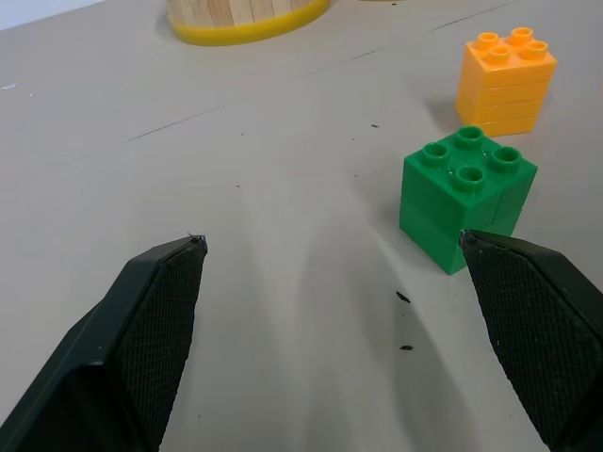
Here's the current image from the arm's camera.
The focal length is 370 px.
How far away from the viewer does the spot at (553, 330) sit? -> 6.4 cm.
Does the spot at (56, 167) sit beyond the 10 cm mark from the camera? True or false? -> True.
Tell me: the spot at (235, 126) or the spot at (343, 332), which is nearer the camera? -> The spot at (343, 332), by the look of it.
Which is closer to where the photo was taken from, the spot at (304, 104) or the spot at (145, 423)? -> the spot at (145, 423)
Give me the range from the camera to the spot at (264, 313). -> I'd estimate 13.5 cm.
The spot at (264, 313) from the spot at (56, 167), distance? -> I'd say 17.0 cm.
Could you work out the distance between the spot at (145, 423) and the spot at (235, 126)? -> That's roughly 18.5 cm.
